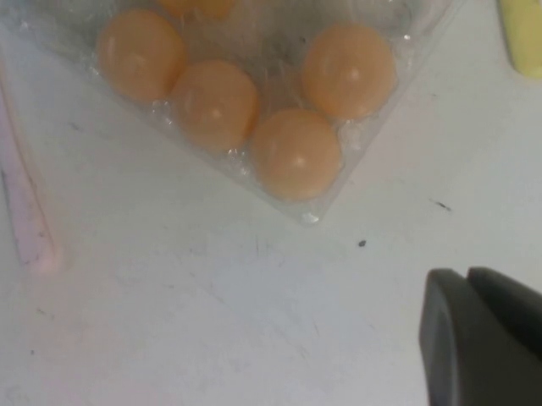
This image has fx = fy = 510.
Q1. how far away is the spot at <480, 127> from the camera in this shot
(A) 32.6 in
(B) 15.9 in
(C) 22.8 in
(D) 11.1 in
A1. (D) 11.1 in

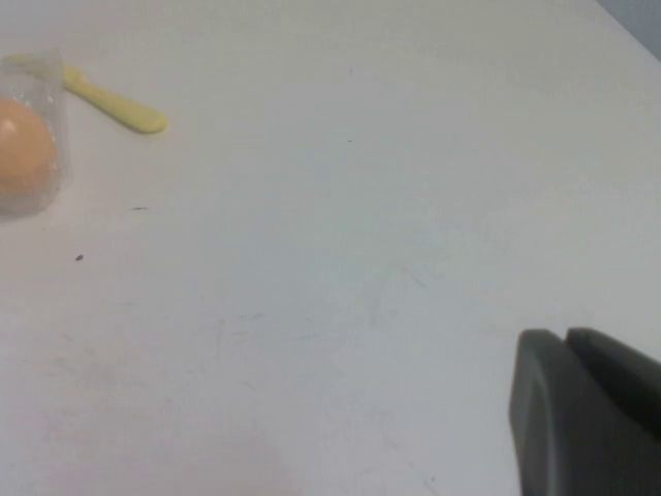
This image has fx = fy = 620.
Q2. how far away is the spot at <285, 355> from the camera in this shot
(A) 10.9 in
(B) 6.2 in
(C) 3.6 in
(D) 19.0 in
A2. (A) 10.9 in

